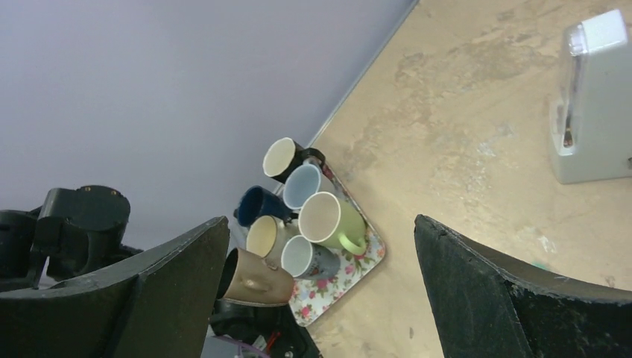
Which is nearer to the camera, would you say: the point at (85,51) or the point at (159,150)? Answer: The point at (85,51).
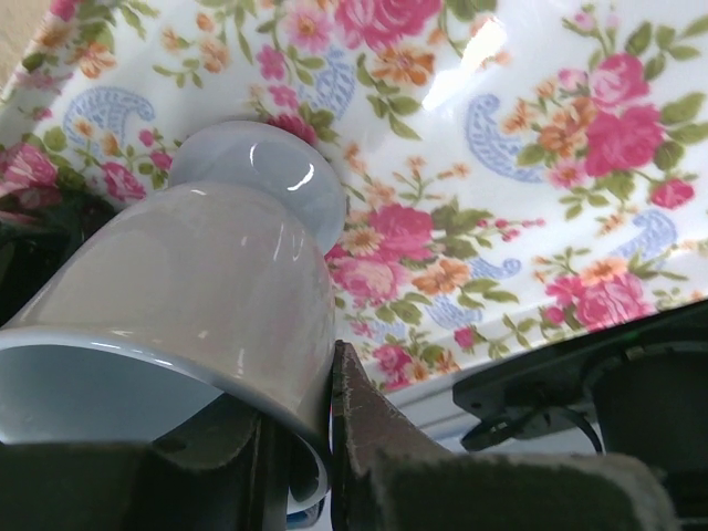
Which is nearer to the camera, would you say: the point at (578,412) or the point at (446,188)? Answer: The point at (446,188).
